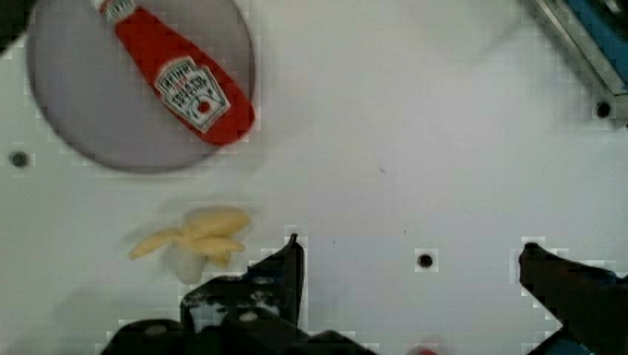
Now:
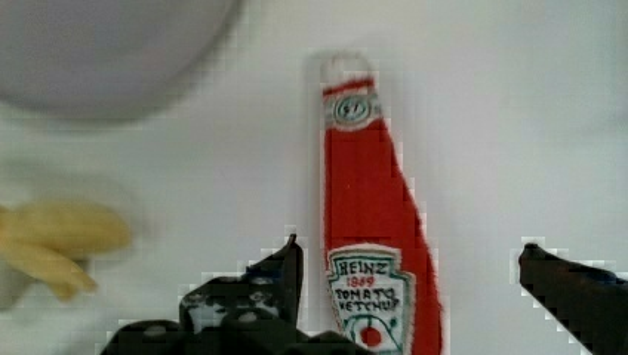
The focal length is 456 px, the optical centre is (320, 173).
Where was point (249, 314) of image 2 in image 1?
on the gripper
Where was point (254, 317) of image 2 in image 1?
on the gripper
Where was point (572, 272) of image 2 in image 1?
on the gripper
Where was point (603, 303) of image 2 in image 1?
on the gripper
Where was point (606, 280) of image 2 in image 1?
on the gripper
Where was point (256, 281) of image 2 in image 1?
on the gripper
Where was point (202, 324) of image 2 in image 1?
on the gripper
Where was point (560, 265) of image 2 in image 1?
on the gripper
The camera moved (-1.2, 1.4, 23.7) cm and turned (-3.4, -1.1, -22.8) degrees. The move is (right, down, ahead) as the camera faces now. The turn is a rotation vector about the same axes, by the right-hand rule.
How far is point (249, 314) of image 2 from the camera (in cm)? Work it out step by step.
In image 1: it moves with the camera, so can't triangulate
Depth by eye ≈ 10.1 cm
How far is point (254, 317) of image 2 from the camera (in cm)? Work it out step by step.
In image 1: it moves with the camera, so can't triangulate
Depth by eye ≈ 9.9 cm
